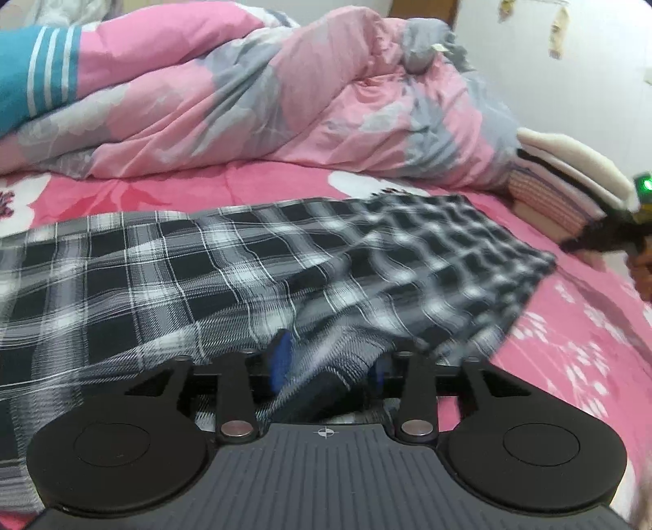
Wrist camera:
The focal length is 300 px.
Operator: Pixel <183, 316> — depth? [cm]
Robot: Approximately 15.5 centimetres.
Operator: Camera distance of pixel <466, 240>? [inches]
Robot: The camera is 14.5 inches from pixel <466, 240>.
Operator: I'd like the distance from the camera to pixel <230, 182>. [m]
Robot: Around 0.362 metres.
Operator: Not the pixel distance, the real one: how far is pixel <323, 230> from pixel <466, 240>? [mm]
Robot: Around 196 millimetres.
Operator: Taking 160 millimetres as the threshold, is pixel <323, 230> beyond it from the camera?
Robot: yes
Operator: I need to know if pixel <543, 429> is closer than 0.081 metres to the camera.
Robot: yes
